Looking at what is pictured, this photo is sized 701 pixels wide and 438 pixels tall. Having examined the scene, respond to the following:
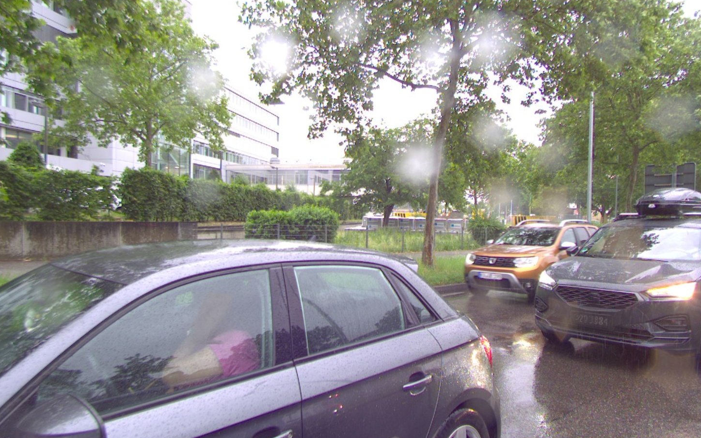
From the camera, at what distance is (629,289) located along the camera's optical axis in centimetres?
520

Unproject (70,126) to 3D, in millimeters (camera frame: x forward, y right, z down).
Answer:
(27521, -16272, -5164)

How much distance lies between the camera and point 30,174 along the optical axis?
14954mm

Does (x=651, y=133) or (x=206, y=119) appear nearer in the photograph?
(x=651, y=133)

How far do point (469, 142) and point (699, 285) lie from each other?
1120 cm

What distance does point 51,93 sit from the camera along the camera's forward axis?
853 cm

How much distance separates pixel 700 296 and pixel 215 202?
20.1 metres

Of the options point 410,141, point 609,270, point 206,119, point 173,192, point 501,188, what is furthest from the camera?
point 501,188

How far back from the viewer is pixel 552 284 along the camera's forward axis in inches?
231

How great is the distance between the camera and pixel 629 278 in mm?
5289

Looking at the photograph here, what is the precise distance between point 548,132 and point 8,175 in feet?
77.2

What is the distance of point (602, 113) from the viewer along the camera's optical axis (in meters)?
23.6

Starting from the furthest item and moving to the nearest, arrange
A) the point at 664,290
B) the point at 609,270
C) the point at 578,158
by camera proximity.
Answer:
the point at 578,158, the point at 609,270, the point at 664,290

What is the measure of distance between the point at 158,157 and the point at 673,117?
176 feet

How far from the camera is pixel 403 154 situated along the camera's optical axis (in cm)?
3408

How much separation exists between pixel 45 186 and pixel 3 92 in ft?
28.5

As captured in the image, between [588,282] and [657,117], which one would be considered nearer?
[588,282]

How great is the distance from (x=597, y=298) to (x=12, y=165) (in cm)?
1956

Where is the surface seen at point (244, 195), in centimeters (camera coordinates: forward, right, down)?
(2535, -563, -119)

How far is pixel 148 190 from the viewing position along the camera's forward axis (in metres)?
17.5

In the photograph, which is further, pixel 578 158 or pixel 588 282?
pixel 578 158

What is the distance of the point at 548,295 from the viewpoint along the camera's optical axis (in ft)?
19.5

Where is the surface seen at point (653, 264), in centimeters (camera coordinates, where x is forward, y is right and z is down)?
(560, 347, 50)
